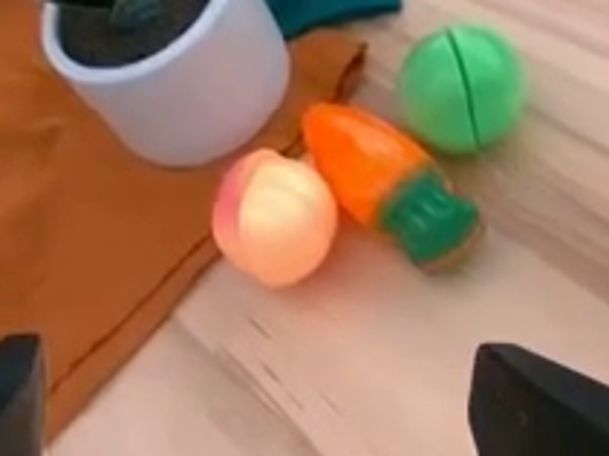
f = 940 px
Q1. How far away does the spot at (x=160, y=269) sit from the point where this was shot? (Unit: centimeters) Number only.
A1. 41.9

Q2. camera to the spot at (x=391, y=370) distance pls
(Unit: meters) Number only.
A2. 0.368

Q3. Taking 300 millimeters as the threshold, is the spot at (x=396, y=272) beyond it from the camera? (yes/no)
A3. Yes.

